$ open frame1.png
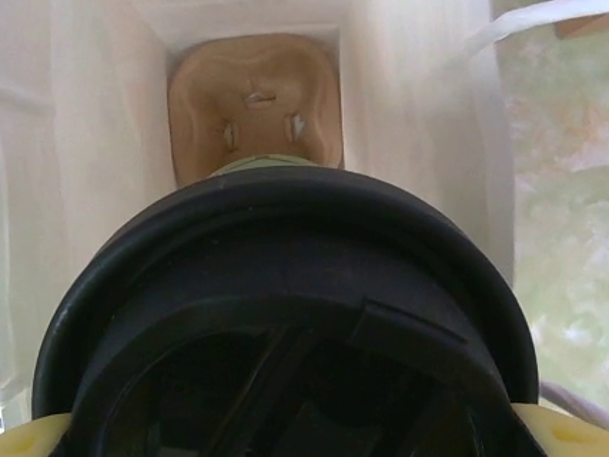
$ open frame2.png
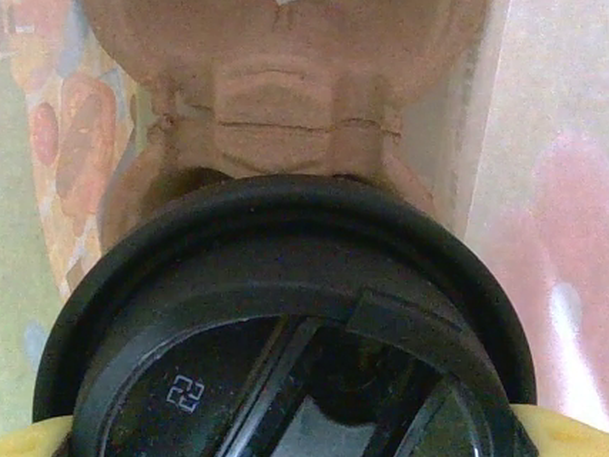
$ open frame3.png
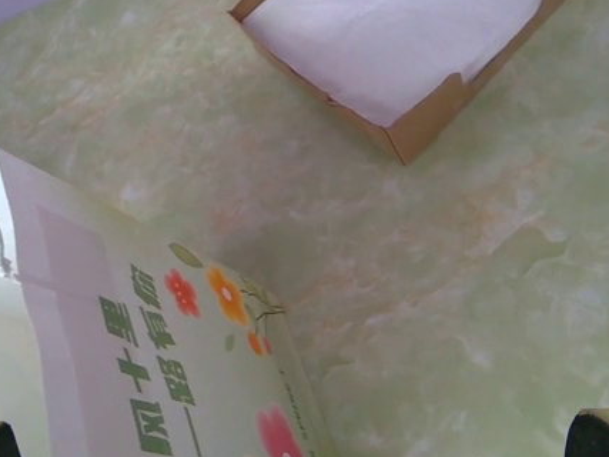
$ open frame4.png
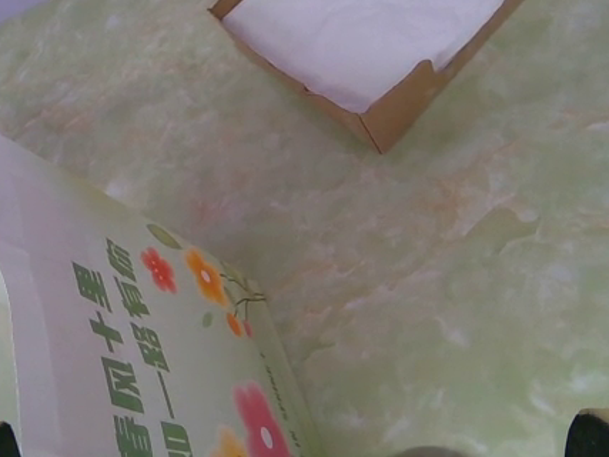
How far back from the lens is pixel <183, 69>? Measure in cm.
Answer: 55.3 centimetres
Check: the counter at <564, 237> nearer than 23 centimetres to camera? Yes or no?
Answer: no
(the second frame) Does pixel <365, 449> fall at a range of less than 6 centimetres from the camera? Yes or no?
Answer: no
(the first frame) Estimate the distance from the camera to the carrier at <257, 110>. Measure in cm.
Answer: 33.7 centimetres
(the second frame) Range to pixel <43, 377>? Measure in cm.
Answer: 9.2 centimetres
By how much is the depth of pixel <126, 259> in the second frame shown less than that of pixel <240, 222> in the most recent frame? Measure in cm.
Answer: 37.9 centimetres
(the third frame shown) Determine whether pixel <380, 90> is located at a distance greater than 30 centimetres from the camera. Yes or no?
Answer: yes
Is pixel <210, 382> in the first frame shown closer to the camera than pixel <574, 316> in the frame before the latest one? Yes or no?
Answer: yes
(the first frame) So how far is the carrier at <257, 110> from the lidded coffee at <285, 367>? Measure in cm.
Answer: 27.5 centimetres
